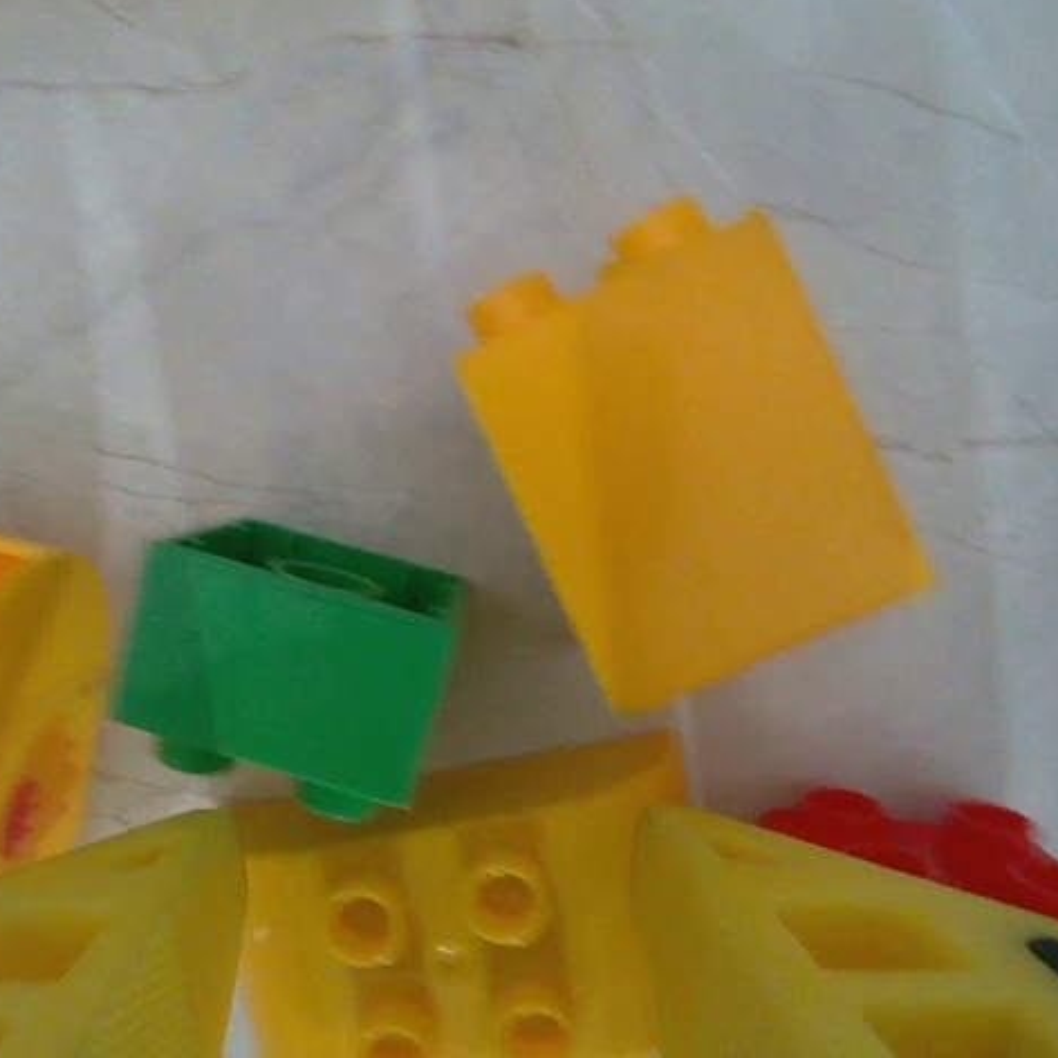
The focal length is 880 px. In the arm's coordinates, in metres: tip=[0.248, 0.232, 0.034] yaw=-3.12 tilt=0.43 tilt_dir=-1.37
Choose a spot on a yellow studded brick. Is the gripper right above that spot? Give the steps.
Yellow studded brick: pixel (456, 868)
Where the gripper would land: (441, 826)
Gap right in the picture ~ 0.002 m
Gap up in the picture ~ -0.005 m
Picture right, in the arm's axes = (cos(yaw), sin(yaw)) = (cos(-3.12), sin(-3.12)) = (-1.000, -0.022)
Picture up, in the arm's axes = (-sin(yaw), cos(yaw)) = (0.022, -1.000)
Move = gap right * picture right + gap up * picture up = 0.002 * (-1.000, -0.022) + (-0.005) * (0.022, -1.000) = (-0.002, 0.005) m
Goal = tip + move = (0.248, 0.232) + (-0.002, 0.005) = (0.246, 0.237) m
Distance to move = sqrt((-0.002)**2 + 0.005**2) = 0.005 m
Lined up (within 0.02 m)? 0.005 < 0.02, so yes
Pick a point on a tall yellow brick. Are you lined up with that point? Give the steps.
Tall yellow brick: pixel (691, 465)
Where the gripper would land: (441, 826)
Gap right in the picture ~ 0.025 m
Gap up in the picture ~ 0.040 m
Picture right, in the arm's axes = (cos(yaw), sin(yaw)) = (cos(-3.12), sin(-3.12)) = (-1.000, -0.022)
Picture up, in the arm's axes = (-sin(yaw), cos(yaw)) = (0.022, -1.000)
Move = gap right * picture right + gap up * picture up = 0.025 * (-1.000, -0.022) + 0.040 * (0.022, -1.000) = (-0.024, -0.041) m
Goal = tip + move = (0.248, 0.232) + (-0.024, -0.041) = (0.224, 0.191) m
Distance to move = sqrt((-0.024)**2 + (-0.041)**2) = 0.048 m
Lined up (within 0.02 m)? 0.048 >= 0.02, so no
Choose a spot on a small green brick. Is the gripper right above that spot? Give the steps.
Small green brick: pixel (299, 655)
Where the gripper would land: (441, 826)
Gap right in the picture ~ -0.013 m
Gap up in the picture ~ 0.022 m
Picture right, in the arm's axes = (cos(yaw), sin(yaw)) = (cos(-3.12), sin(-3.12)) = (-1.000, -0.022)
Picture up, in the arm's axes = (-sin(yaw), cos(yaw)) = (0.022, -1.000)
Move = gap right * picture right + gap up * picture up = -0.013 * (-1.000, -0.022) + 0.022 * (0.022, -1.000) = (0.013, -0.022) m
Goal = tip + move = (0.248, 0.232) + (0.013, -0.022) = (0.261, 0.210) m
Distance to move = sqrt(0.013**2 + (-0.022)**2) = 0.026 m
Lined up (within 0.02 m)? 0.026 >= 0.02, so no
